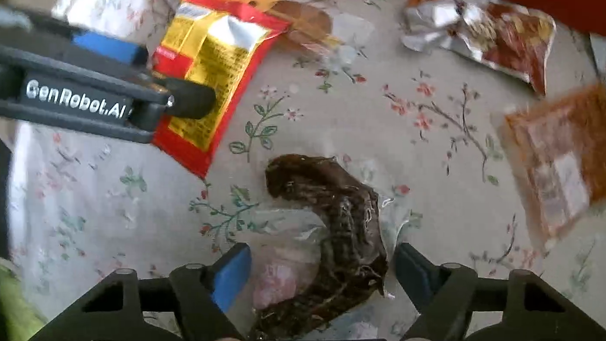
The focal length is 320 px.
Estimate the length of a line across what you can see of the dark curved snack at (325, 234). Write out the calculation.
Actual size ≈ 7.1 cm
Edges: (318, 327), (331, 158)
Apparent size = √((331 - 318)² + (327 - 158)²) = 169 px
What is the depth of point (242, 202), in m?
0.15
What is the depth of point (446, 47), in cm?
16.4
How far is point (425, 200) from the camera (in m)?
0.14
